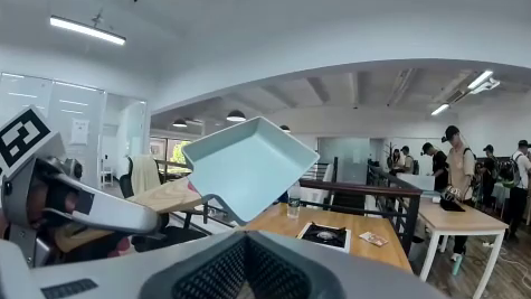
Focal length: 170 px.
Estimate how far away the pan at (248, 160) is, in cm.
30.9
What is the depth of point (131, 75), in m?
3.017
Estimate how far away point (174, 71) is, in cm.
314.6
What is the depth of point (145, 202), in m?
0.159
